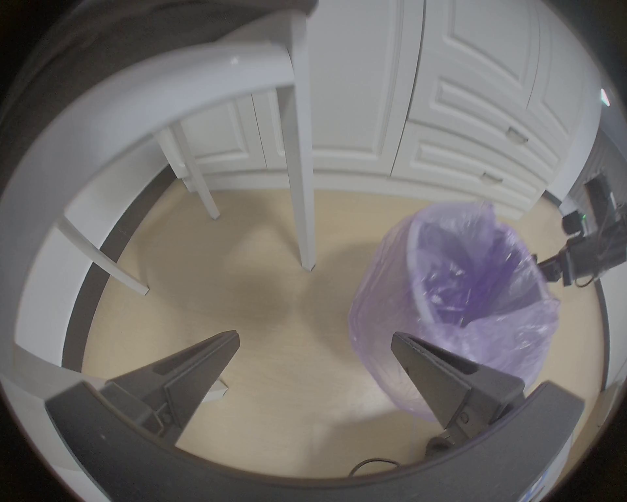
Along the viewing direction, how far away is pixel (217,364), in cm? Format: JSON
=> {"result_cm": 6.9}
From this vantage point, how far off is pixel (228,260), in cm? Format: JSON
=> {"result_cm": 42.3}
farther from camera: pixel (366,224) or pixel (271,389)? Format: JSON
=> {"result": "pixel (366,224)"}
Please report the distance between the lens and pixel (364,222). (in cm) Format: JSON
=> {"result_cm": 48.7}
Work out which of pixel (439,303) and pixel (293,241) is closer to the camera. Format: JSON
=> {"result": "pixel (439,303)"}
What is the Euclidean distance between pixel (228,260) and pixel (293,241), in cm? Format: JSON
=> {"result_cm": 18.3}
